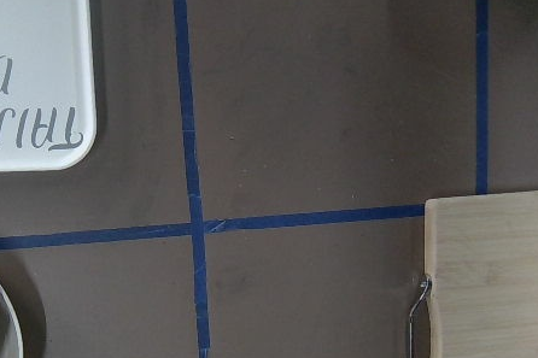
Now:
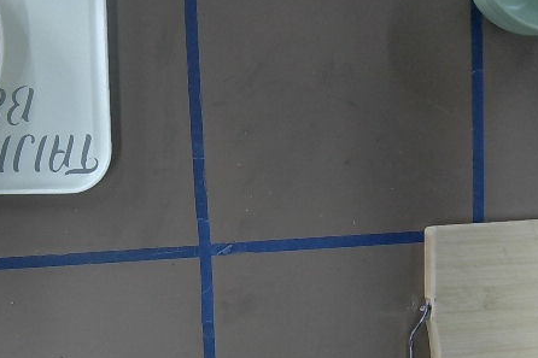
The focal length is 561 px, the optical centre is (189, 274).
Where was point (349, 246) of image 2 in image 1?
[347, 221]
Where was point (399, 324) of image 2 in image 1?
[399, 301]
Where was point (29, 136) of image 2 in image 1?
[9, 110]
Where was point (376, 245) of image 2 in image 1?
[376, 219]
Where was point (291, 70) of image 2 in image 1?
[285, 35]
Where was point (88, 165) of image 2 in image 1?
[73, 140]
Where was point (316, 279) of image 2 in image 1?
[313, 255]
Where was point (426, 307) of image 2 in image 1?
[426, 284]
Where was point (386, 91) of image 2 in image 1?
[386, 56]
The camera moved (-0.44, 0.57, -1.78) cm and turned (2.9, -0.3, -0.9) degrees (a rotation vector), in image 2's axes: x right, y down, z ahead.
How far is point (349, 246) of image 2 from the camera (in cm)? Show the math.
Same point in image 1: (347, 221)
Lens distortion: small
Without the rotation = (347, 221) rotated by (-2.9, 0.3, 0.9) degrees = (350, 252)
Shift in y = 252 - 246 = 6 px, too small to triangulate
Depth: about 47.7 cm
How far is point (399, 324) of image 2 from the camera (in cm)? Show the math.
Same point in image 1: (399, 301)
Lens distortion: small
Without the rotation = (399, 301) rotated by (-2.9, 0.3, 0.9) degrees = (403, 333)
Shift in y = 333 - 324 = 9 px, too small to triangulate
Depth: about 48.6 cm
